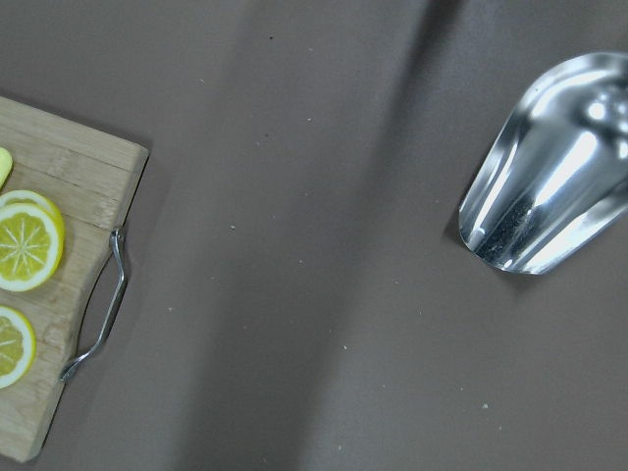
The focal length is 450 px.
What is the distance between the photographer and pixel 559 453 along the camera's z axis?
1.000 ft

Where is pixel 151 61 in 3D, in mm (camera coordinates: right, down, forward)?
(-124, -131, 343)

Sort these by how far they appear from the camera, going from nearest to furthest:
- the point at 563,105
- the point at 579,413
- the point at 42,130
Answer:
the point at 563,105 → the point at 579,413 → the point at 42,130

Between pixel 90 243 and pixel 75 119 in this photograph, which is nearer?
pixel 90 243

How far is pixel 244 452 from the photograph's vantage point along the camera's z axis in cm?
32.1

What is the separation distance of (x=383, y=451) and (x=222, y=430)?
114mm

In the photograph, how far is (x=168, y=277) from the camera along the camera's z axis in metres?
0.333

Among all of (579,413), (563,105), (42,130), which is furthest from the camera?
(42,130)

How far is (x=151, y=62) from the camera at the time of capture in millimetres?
343

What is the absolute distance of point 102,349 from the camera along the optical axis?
13.13 inches

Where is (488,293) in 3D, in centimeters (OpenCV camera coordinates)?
(12.0, 4.2, 31.4)

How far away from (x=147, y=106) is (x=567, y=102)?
0.290 metres

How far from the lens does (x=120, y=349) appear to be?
1.091ft

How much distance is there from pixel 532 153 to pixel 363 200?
0.371 feet

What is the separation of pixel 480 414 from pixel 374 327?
3.64 inches

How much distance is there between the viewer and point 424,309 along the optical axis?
0.317 m

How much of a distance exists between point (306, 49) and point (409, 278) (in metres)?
0.183

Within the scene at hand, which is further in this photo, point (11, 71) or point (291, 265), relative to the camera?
point (11, 71)

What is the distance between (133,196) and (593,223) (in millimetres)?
316

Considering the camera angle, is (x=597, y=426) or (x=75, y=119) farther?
(x=75, y=119)

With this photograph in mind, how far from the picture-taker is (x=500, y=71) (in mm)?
322

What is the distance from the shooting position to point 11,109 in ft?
1.095

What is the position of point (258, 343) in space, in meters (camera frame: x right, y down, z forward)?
(-0.041, 0.079, 0.325)
